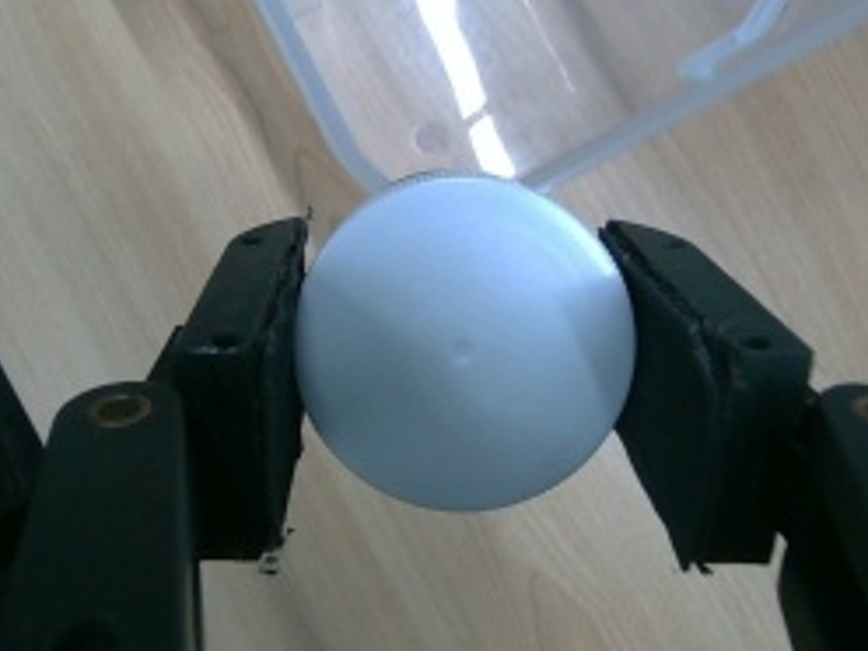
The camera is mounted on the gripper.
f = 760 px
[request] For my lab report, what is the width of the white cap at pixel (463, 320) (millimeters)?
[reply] 37 mm
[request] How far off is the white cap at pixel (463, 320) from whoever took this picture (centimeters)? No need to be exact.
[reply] 8 cm
